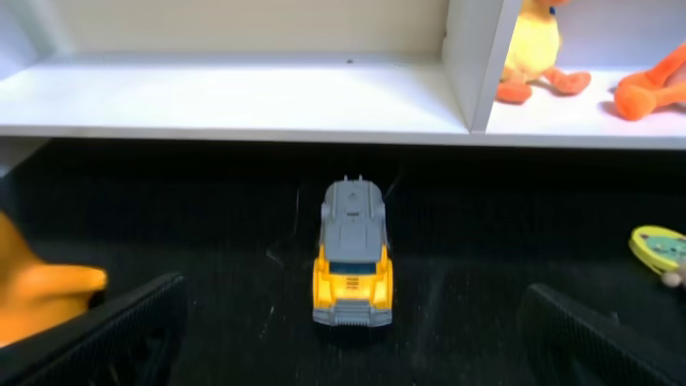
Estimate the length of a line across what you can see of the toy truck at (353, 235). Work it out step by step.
True size ≈ 11.0 cm
Opposite edges: (353, 180), (353, 325)
Apparent size = 325 - 180 = 145 px
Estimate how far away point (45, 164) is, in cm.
43.5
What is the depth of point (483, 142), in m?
0.300
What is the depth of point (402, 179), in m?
0.395
